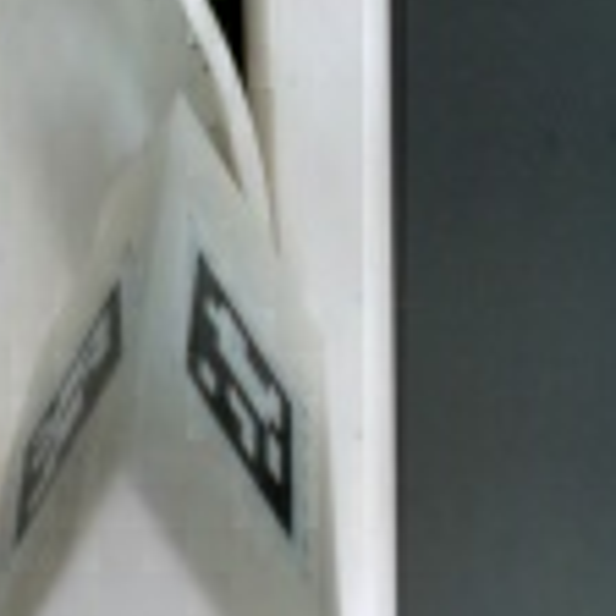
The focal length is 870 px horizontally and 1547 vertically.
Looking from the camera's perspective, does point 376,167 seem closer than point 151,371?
No

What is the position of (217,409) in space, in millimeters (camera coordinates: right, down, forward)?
(-11, 7, 110)

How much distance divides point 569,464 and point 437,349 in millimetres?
36

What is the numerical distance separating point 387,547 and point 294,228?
0.040 metres

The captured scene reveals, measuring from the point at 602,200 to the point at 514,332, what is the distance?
2.4 cm

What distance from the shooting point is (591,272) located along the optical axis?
202 millimetres

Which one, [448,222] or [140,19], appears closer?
[140,19]

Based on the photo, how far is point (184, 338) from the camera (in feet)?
0.361

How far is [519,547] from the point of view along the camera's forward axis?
209 millimetres

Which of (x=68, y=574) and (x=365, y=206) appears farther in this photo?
(x=365, y=206)

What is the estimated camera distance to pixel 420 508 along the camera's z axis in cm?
20.2

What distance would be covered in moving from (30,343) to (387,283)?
0.230 feet

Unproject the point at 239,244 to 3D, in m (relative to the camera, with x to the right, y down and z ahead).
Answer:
(-0.011, -0.006, 0.140)

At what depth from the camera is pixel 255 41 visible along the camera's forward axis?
0.503ft

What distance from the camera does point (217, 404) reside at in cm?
11.1

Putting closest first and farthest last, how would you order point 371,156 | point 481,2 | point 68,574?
1. point 68,574
2. point 371,156
3. point 481,2

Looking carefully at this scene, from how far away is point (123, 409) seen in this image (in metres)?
0.095

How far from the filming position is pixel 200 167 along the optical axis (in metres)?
0.140

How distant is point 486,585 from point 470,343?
0.034 meters

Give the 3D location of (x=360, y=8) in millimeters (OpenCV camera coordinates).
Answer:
(9, -29, 150)

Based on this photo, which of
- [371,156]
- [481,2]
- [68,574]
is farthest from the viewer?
[481,2]

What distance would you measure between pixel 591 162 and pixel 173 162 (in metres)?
0.105

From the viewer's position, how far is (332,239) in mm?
155
